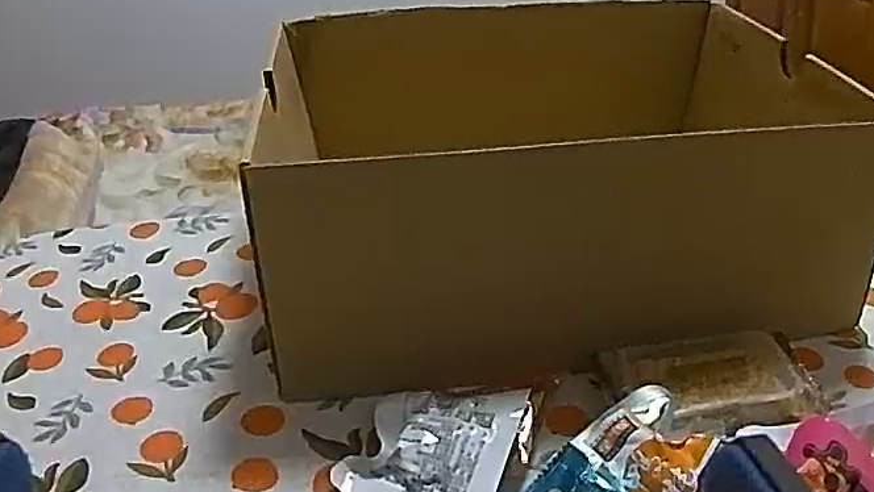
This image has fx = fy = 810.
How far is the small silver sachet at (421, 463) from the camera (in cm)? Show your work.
Real size ≈ 7.1 cm
Opposite edges: (334, 464), (511, 462)
Apparent size = √((511 − 334)² + (464 − 462)²) = 177 px
Depth = focal length × real size / apparent size = 810 × 7.1 / 177 = 32.5 cm
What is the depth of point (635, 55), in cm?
53.4
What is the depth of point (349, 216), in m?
0.321
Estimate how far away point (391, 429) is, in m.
0.327
